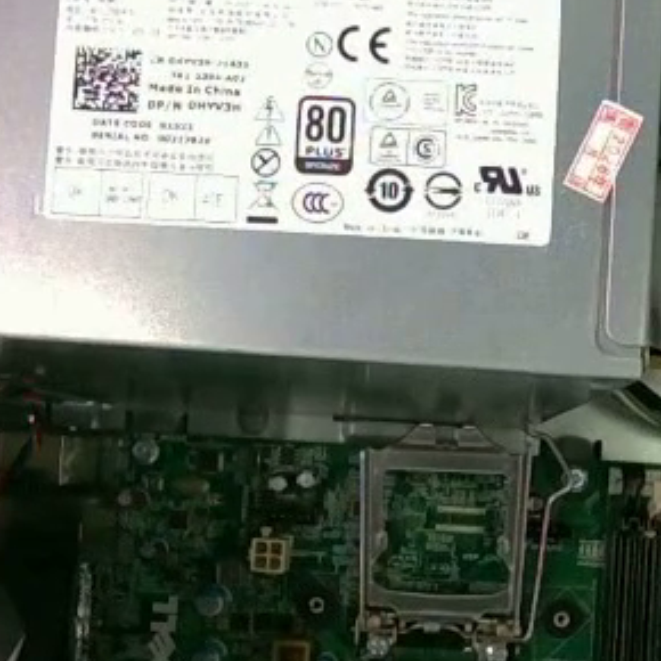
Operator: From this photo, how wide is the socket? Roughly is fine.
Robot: About 5 centimetres.
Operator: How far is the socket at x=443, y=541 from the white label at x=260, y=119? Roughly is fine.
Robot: About 16 centimetres.
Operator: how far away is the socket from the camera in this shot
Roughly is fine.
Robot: About 28 centimetres.
